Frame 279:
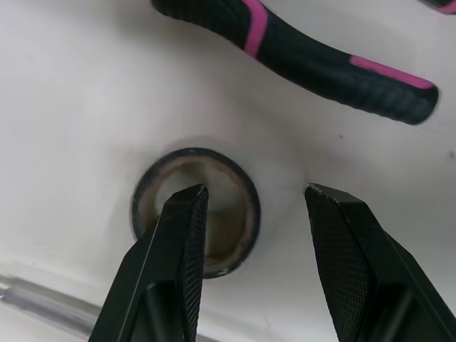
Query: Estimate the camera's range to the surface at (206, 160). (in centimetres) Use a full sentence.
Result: The distance between the lens and the surface at (206, 160) is 9.6 centimetres.
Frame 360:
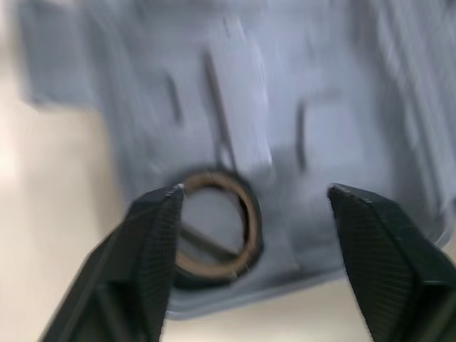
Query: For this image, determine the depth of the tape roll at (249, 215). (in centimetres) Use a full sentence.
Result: The tape roll at (249, 215) has a depth from the camera of 11.6 centimetres.
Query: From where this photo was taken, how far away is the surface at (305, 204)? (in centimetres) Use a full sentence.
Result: In this image, the depth of the surface at (305, 204) is roughly 12.3 centimetres.
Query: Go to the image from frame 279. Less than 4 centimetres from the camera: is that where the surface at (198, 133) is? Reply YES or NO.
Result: NO
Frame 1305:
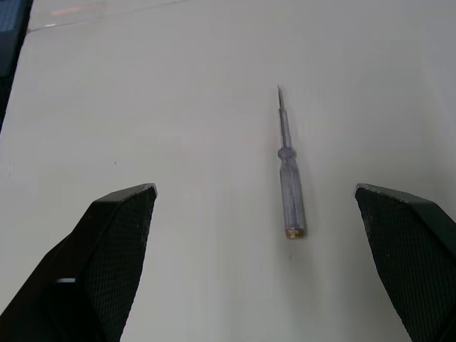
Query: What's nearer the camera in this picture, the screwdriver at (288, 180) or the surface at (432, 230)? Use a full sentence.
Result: Between the surface at (432, 230) and the screwdriver at (288, 180), the nearer to the camera turns out to be the surface at (432, 230).
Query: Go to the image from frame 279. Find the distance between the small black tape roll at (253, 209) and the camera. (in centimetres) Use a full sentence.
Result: The z-distance from the camera to the small black tape roll at (253, 209) is 9.4 centimetres.
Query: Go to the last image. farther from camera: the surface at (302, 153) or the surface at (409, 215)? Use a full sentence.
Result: Of the pair the surface at (302, 153) and the surface at (409, 215), the one farther out is the surface at (302, 153).
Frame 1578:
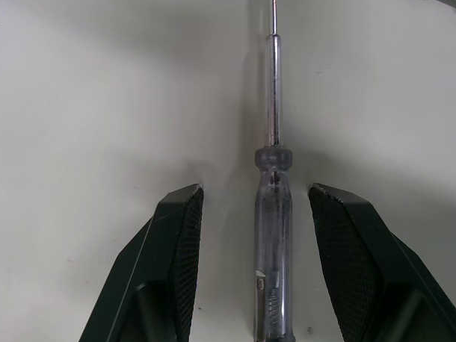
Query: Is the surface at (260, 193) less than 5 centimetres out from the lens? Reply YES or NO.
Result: NO
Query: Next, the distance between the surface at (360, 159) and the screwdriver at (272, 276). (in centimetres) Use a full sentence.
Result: The real-world distance between the surface at (360, 159) and the screwdriver at (272, 276) is approximately 4.8 centimetres.
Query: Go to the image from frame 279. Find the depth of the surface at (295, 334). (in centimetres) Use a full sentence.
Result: The surface at (295, 334) lies at roughly 9.2 centimetres from the camera.
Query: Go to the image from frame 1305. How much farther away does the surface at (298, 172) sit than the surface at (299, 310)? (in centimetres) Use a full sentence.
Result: Taking the surface at (299, 310) as the reference, the surface at (298, 172) is farther away by 3.6 centimetres.
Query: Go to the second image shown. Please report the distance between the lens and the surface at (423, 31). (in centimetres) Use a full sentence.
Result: The camera is separated from the surface at (423, 31) by 12.6 centimetres.
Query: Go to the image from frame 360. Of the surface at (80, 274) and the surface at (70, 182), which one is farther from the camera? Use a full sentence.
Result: Of the surface at (70, 182) and the surface at (80, 274), the more distant from the viewpoint is the surface at (70, 182).
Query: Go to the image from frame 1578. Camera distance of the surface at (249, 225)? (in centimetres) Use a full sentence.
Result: From where the picture was taken, the surface at (249, 225) is about 9.6 centimetres away.
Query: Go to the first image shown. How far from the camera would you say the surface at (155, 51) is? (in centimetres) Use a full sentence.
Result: The surface at (155, 51) has a depth from the camera of 9.5 centimetres.
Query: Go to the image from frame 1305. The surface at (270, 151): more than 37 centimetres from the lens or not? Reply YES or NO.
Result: NO
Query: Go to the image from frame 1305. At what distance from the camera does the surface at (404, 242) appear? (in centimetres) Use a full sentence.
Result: The depth of the surface at (404, 242) is 7.3 centimetres.
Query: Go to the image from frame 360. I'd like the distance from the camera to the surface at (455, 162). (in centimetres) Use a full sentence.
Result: The surface at (455, 162) appears at a camera distance of 11.8 centimetres.
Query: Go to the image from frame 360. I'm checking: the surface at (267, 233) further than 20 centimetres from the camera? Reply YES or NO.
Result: NO
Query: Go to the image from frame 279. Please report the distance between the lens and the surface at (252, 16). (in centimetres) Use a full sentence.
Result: The distance between the camera and the surface at (252, 16) comes out to 8.4 centimetres.
